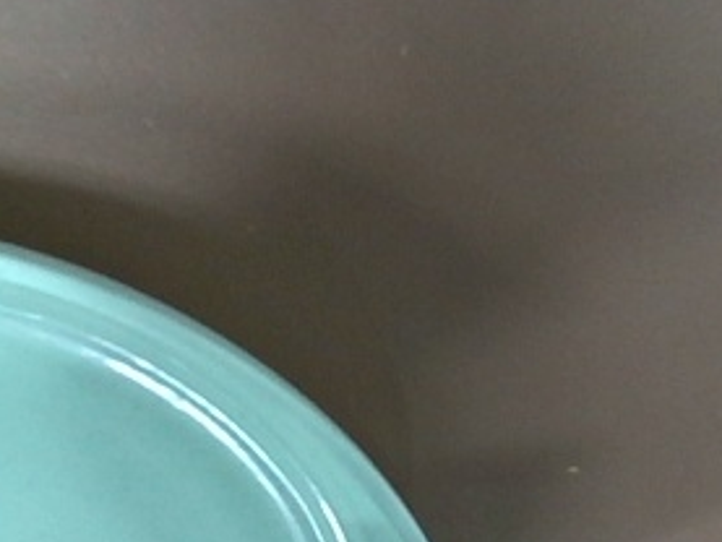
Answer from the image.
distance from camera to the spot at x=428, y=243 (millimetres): 160
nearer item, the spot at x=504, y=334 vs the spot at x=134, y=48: spot at x=134, y=48
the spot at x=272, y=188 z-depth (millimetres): 153
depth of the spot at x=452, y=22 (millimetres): 145
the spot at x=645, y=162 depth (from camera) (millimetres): 158
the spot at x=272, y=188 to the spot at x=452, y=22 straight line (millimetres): 35
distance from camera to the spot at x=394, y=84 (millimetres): 148
